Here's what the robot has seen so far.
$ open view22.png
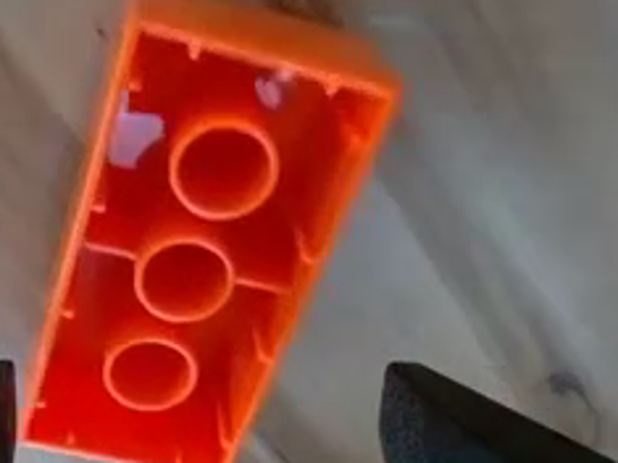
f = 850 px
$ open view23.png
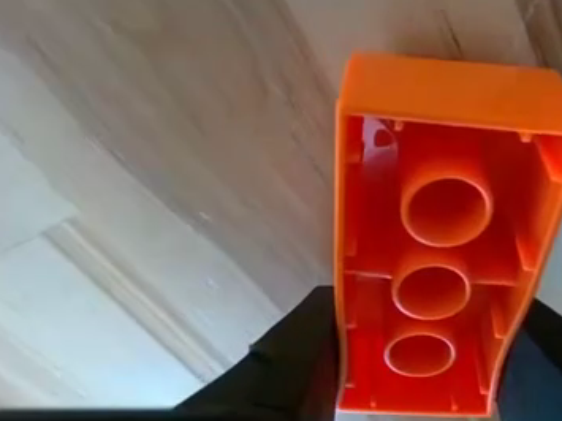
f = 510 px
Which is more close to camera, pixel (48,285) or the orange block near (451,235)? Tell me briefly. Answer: The orange block near (451,235).
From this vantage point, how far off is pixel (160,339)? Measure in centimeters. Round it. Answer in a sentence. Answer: That's 13 centimeters.
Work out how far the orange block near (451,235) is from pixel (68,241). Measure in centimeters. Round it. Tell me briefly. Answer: Roughly 8 centimeters.
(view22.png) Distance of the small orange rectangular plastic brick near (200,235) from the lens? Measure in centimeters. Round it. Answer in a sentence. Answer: The depth is 11 centimeters.
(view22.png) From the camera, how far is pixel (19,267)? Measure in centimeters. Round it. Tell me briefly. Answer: 13 centimeters or so.
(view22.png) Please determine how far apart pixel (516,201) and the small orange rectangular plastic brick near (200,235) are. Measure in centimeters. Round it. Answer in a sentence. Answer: It comes to 5 centimeters.
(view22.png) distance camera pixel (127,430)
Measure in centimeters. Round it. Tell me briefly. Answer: Roughly 12 centimeters.
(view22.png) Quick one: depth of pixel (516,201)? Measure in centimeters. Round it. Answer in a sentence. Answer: I'd say 14 centimeters.
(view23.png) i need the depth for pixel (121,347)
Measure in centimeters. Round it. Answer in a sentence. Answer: The depth is 14 centimeters.
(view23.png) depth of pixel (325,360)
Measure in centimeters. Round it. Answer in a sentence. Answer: It's 8 centimeters away.
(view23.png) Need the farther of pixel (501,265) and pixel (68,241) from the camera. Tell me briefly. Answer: Farther: pixel (68,241)
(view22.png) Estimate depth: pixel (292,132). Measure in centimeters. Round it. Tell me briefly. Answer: Somewhere near 11 centimeters.
